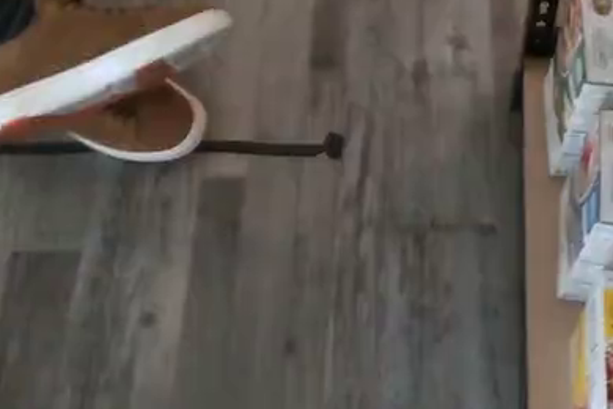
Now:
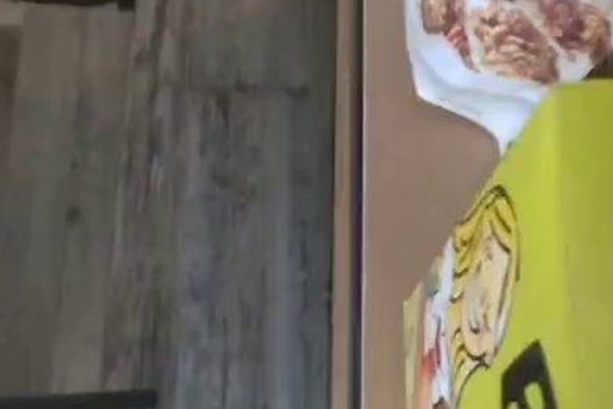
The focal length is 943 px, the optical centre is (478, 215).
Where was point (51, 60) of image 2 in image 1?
[270, 206]
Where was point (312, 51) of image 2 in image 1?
[498, 193]
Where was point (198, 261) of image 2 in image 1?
[400, 390]
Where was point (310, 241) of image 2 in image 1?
[501, 372]
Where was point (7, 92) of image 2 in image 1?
[233, 235]
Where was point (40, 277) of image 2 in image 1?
[260, 404]
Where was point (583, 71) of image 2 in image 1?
out of view
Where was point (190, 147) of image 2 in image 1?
[391, 283]
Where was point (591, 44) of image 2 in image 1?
out of view
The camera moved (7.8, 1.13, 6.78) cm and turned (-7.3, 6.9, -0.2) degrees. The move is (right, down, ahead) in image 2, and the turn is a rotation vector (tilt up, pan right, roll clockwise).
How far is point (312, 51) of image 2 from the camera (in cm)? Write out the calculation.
Same point in image 1: (498, 193)
Lens distortion: small
Without the rotation = (498, 193) rotated by (7.3, -6.9, 0.2) degrees = (384, 71)
Disparity in x = 384 - 312 = 72 px
Pixels from centre = 384 - 478 = -94 px
Depth = (focal length * move right - pixels from centre * move ahead) / disparity = (943 * 7.8 - (-94) * 6.78) / 72 = (7355.4 - (-637.32)) / 72 = 7992.72 / 72 = 111.0 cm
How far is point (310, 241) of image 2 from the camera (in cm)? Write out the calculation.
Same point in image 1: (501, 372)
Lens distortion: small
Without the rotation = (501, 372) rotated by (7.3, -6.9, 0.2) degrees = (387, 251)
Disparity in x = 387 - 310 = 77 px
Pixels from centre = 387 - 478 = -91 px
Depth = (focal length * move right - pixels from centre * move ahead) / disparity = (943 * 7.8 - (-91) * 6.78) / 77 = (7355.4 - (-616.98)) / 77 = 7972.38 / 77 = 103.5 cm
